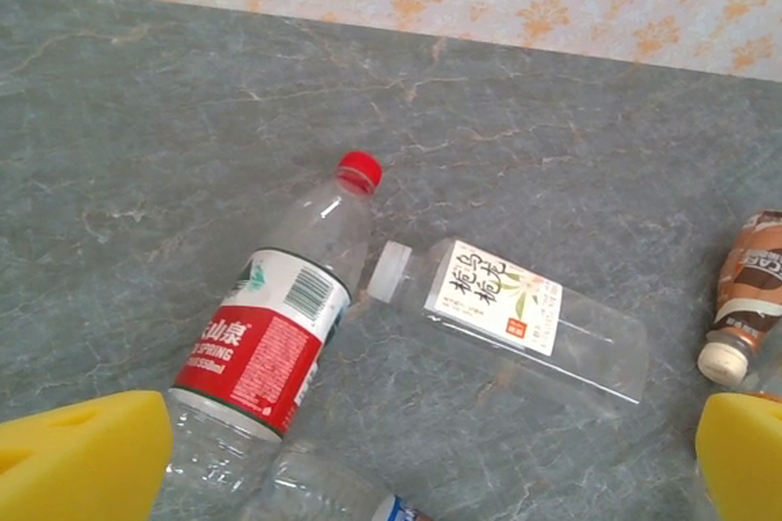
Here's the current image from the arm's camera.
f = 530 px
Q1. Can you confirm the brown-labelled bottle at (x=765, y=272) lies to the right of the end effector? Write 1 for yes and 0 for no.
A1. 1

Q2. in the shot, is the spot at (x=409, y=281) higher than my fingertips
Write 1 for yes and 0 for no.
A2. 1

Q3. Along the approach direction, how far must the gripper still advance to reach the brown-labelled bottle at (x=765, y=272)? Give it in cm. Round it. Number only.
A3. 30

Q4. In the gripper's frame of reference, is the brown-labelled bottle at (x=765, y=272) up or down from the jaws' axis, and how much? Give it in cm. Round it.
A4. down: 15

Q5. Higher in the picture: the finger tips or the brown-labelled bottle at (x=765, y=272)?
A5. the brown-labelled bottle at (x=765, y=272)

